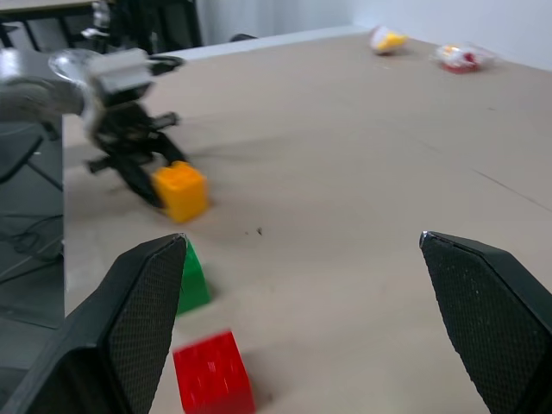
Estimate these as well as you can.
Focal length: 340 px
- A robot reported the orange cube at (178, 183) as the more distant object compared with the red cube at (211, 375). Was that report accurate?
A: no B: yes
- B: yes
- To drag a selection box from the center of the red cube at (211, 375) to the center of the green cube at (194, 295) in top-origin pixel coordinates, would the y displacement be negative or positive?
A: positive B: negative
- B: negative
